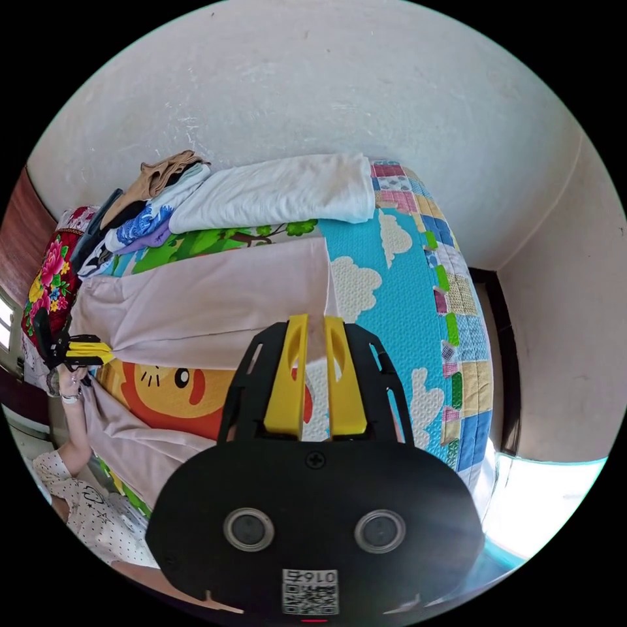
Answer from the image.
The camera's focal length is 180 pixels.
So how far away from us is the folded white cloth at (274, 192) in this picture? Answer in mm. Tell me briefly.
=> Roughly 311 millimetres.
Depth to the surface at (225, 176), please. Answer in mm. Tell me briefly.
=> Approximately 436 millimetres.
please estimate depth for the surface at (292, 173)
Answer in mm. Tell me briefly.
=> 377 millimetres, roughly.
Which object lies further away from the lens, the surface at (170, 431) or the surface at (458, 279)? Answer in a sentence.
=> It would be the surface at (458, 279).
In terms of distance from the camera, does the surface at (457, 372) exceed the surface at (424, 219)? Write 1 for yes and 0 for no.
=> 0
Would the surface at (346, 280) be more than 700 millimetres from the camera in this shot? Write 1 for yes and 0 for no.
=> 0
